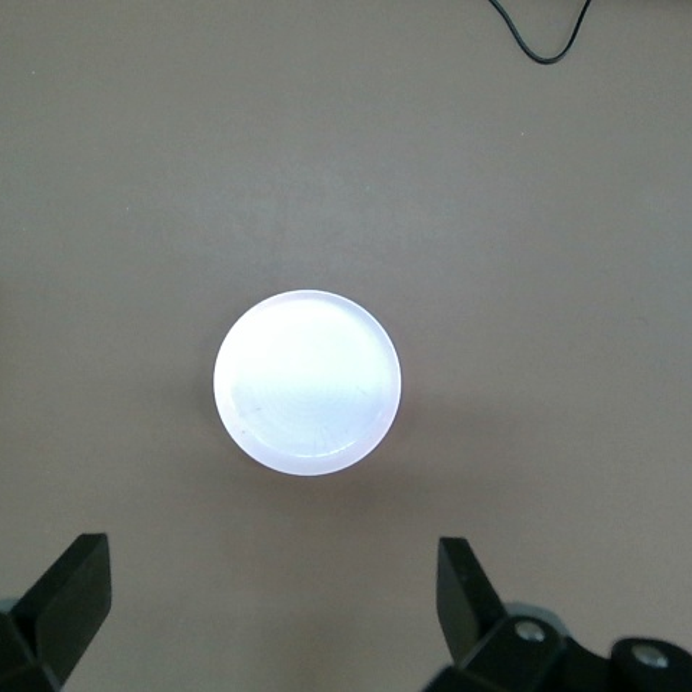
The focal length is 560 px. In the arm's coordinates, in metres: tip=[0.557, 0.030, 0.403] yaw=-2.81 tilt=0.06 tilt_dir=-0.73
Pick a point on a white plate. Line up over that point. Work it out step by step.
White plate: at (307, 382)
Where the gripper would land: (314, 382)
Gap right in the image: about -0.006 m
Gap up in the image: about 0.000 m
Image right, in the arm's axes = (cos(yaw), sin(yaw)) = (cos(-2.81), sin(-2.81)) = (-0.946, -0.326)
Image up, in the arm's axes = (-sin(yaw), cos(yaw)) = (0.326, -0.946)
Move = gap right * image right + gap up * image up = -0.006 * (-0.946, -0.326) + 0.000 * (0.326, -0.946) = (0.006, 0.002) m
New position = tip + move = (0.557, 0.030) + (0.006, 0.002) = (0.563, 0.032) m
Distance to move = sqrt(0.006^2 + 0.002^2) = 0.006 m
Lined up before the move (within 0.02 m)? 0.006 < 0.02, so yes
